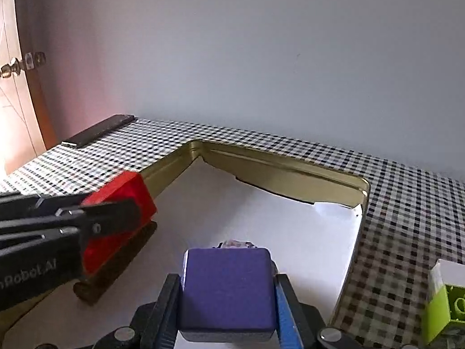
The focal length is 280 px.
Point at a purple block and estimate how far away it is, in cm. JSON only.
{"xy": [228, 303], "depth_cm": 10.2}
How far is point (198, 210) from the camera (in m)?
0.257
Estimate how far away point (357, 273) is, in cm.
19.7
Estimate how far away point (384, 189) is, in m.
0.289
